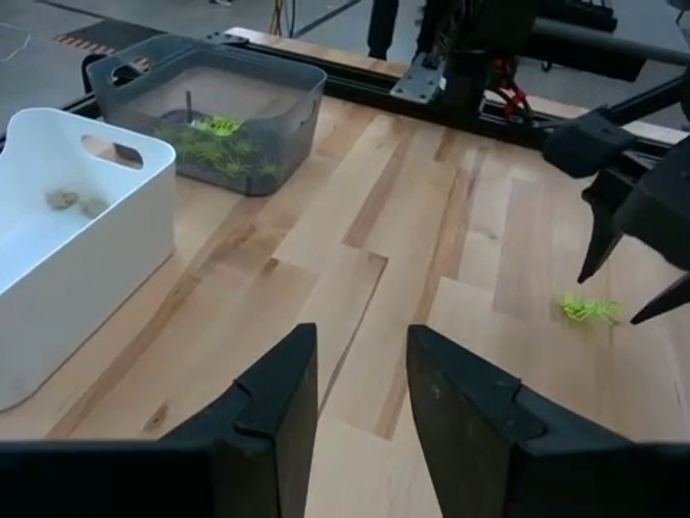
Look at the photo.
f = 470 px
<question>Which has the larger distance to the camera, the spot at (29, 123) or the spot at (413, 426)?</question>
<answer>the spot at (29, 123)</answer>
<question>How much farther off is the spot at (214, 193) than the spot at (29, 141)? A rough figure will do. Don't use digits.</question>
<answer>nine centimetres</answer>
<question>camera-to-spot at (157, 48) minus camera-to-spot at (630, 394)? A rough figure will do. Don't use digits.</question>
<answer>seventeen centimetres</answer>
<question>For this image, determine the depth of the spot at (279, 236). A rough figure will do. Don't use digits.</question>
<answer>thirty-nine centimetres</answer>
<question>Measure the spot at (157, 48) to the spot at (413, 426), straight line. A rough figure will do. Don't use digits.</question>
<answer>forty-six centimetres</answer>
